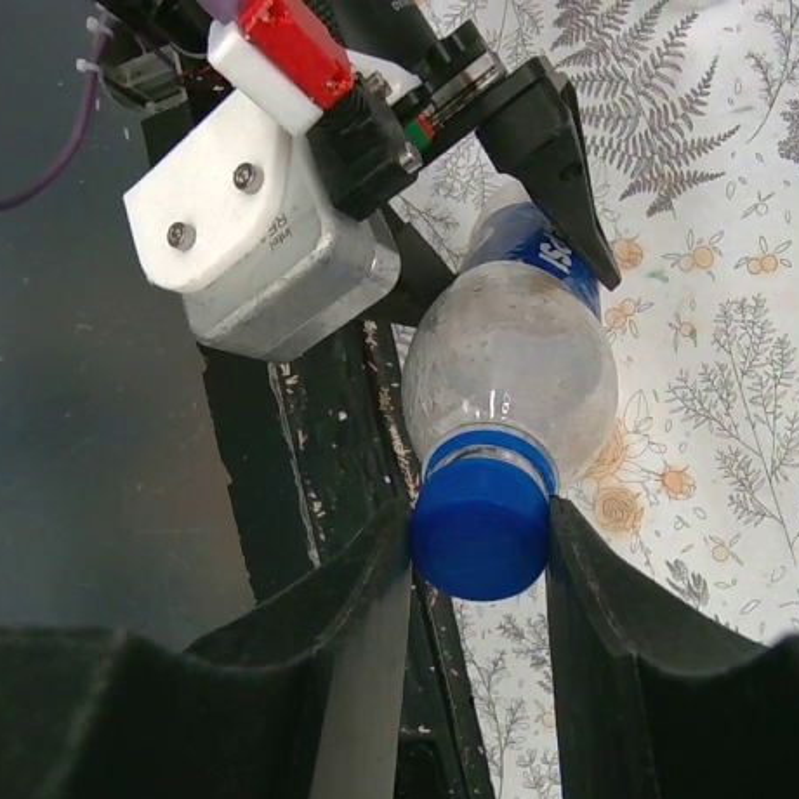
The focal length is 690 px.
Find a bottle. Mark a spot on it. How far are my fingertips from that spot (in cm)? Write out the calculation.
Where the fingertips would meet: at (482, 512), depth ≈ 14.9 cm
Bottle: at (509, 369), depth ≈ 17.4 cm
Forward = object depth − fingertip depth = 17.4 − 14.9 = 2.5 cm
Right of the fingertips ≈ 0.7 cm
Down from the fingertips ≈ -3.3 cm
Distance = √(forward² + right² + down²) = √(2.5² + 0.7² + (-3.3)²) = 4.2 cm
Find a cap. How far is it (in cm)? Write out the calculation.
Pixel: (482, 511)
Edges: (479, 457), (479, 600)
Size in the image = 600 − 457 = 143 px
True size ≈ 2.9 cm
Distance from the camera = focal length × true size ÷ size in the image = 690 × 2.9 ÷ 143 = 14.0 cm
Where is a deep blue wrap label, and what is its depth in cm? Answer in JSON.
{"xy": [516, 233], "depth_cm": 25.1}
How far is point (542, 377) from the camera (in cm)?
17.4
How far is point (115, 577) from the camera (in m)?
0.50
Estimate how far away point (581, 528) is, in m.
0.12
